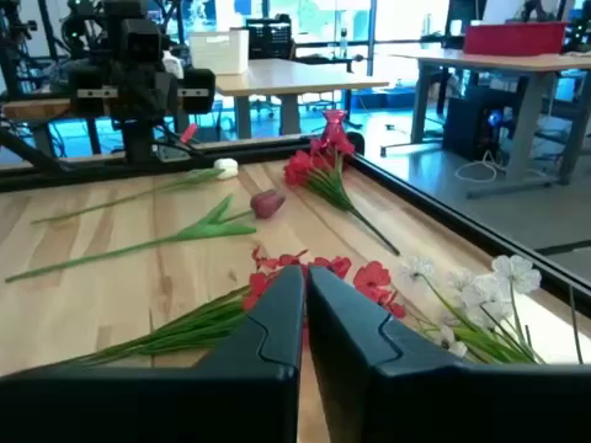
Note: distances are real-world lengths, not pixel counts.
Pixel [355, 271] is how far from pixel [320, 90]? 142cm
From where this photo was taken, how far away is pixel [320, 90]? 171cm
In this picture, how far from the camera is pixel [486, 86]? 339cm
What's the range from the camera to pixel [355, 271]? 42cm
